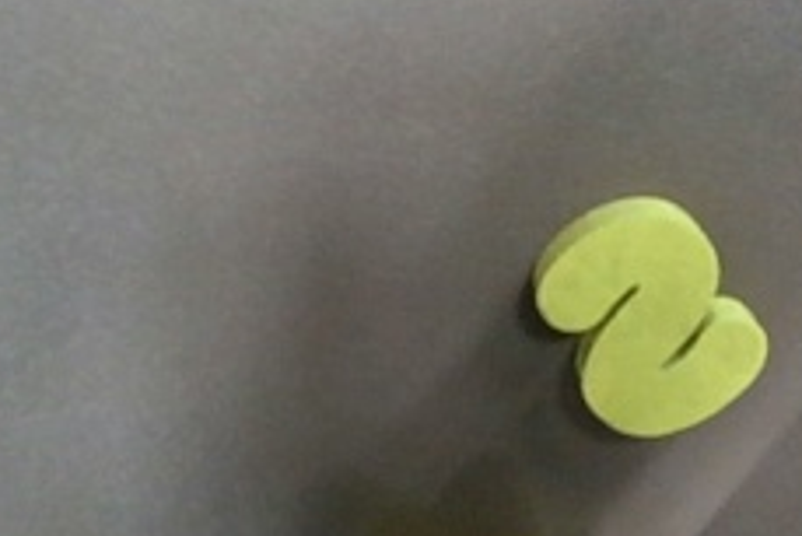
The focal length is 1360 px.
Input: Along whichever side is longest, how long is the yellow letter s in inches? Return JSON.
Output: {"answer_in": 1.0}
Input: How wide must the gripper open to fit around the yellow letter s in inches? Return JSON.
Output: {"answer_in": 0.6}
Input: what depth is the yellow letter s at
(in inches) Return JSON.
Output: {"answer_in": 5.6}
